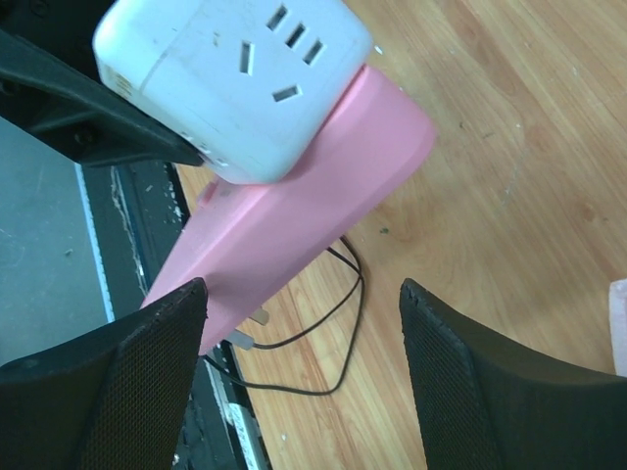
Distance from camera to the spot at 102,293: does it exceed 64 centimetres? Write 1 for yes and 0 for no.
0
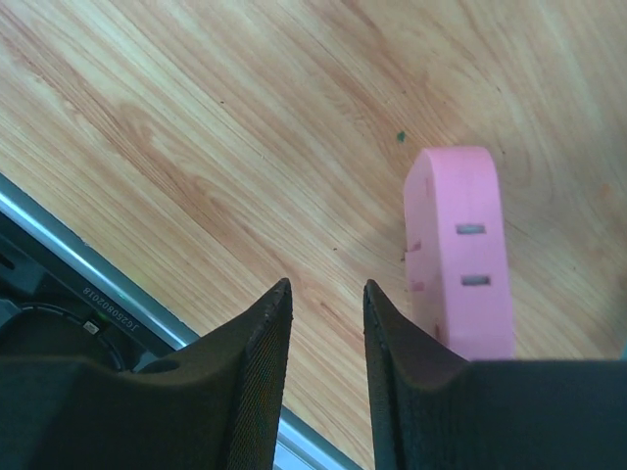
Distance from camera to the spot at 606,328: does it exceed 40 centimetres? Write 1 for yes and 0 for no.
0
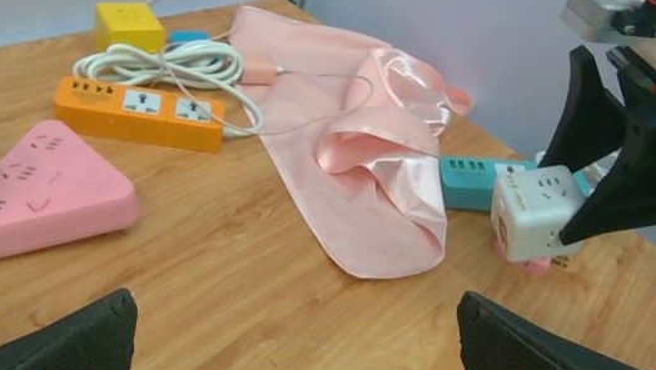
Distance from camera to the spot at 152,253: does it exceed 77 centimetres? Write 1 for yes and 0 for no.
0
